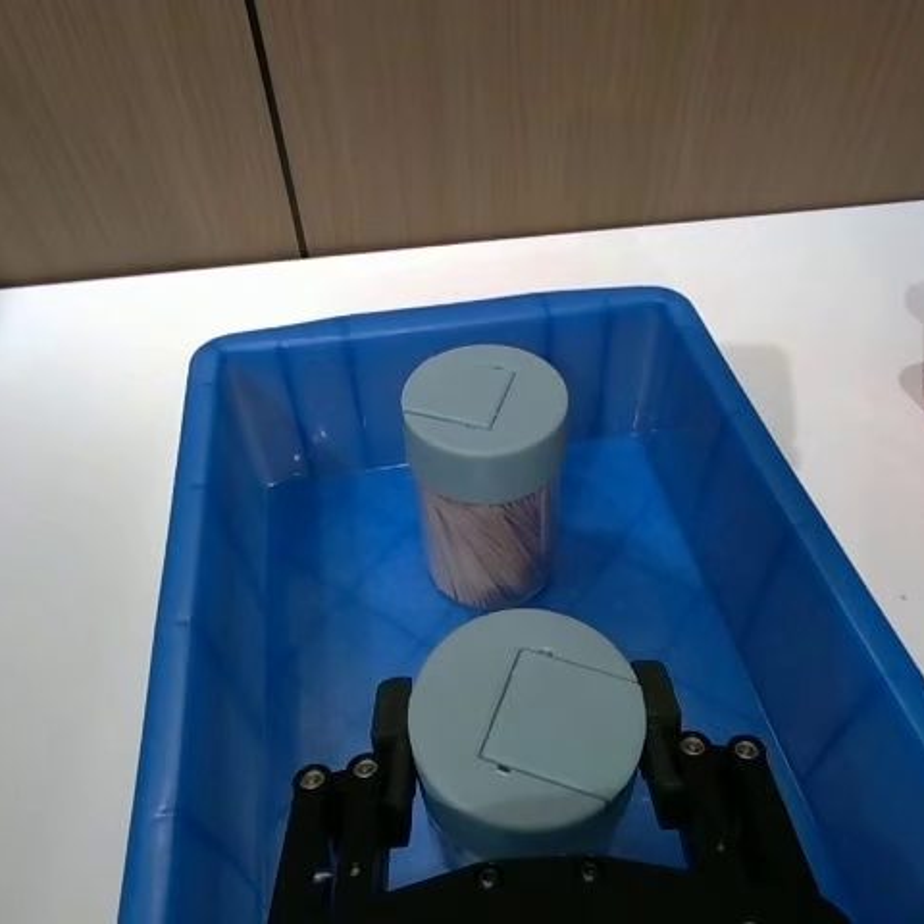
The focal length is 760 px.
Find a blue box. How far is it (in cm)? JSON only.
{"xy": [695, 549], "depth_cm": 27.3}
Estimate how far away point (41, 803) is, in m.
0.222
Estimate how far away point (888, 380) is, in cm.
36.0
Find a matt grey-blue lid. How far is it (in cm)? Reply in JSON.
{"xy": [482, 405], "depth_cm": 21.5}
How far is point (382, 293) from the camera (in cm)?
40.8
